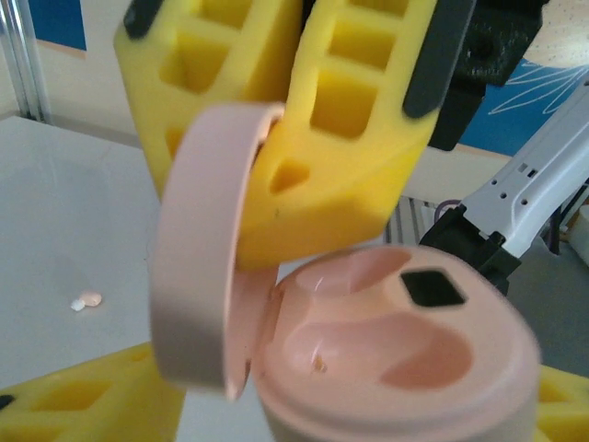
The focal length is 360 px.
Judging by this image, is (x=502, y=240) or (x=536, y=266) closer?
(x=502, y=240)

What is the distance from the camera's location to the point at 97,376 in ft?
0.22

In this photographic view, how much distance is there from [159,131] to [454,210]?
355 millimetres

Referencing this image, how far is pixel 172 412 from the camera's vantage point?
0.07 m

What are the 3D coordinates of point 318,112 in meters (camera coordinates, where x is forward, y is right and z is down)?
(0.064, 0.004, -0.019)

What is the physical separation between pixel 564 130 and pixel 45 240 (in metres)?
0.56

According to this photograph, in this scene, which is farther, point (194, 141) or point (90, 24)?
point (90, 24)

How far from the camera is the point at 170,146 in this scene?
58mm

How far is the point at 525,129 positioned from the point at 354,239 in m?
0.66

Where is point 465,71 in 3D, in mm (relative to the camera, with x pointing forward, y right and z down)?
(100, 47, -42)

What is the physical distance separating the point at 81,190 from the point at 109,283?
20.1cm

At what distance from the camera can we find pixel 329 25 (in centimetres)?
6.0

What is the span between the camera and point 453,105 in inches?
4.21

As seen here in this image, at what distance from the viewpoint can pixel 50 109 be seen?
73.8 cm

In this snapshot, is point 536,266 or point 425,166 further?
point 425,166

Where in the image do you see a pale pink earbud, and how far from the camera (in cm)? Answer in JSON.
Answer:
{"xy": [88, 299], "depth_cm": 37.0}

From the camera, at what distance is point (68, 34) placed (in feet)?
2.13

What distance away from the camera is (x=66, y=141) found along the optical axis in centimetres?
63.5
